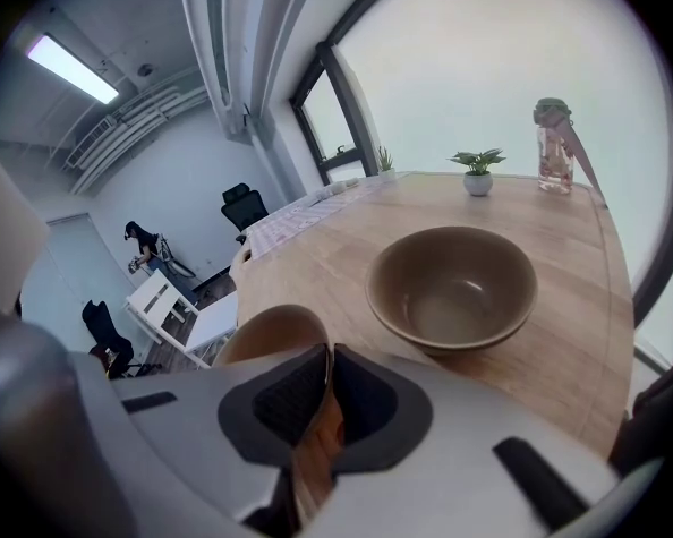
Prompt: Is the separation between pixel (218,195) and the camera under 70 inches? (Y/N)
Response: N.

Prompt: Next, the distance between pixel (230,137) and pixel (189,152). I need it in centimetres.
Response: Around 70.1 centimetres, point to point.

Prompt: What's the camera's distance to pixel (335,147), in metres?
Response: 1.512 metres, roughly.

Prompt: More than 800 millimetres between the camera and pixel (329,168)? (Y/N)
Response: Y.

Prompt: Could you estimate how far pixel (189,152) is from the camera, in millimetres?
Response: That's 1821 millimetres.

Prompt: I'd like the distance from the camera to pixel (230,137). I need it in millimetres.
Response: 2015 millimetres from the camera.

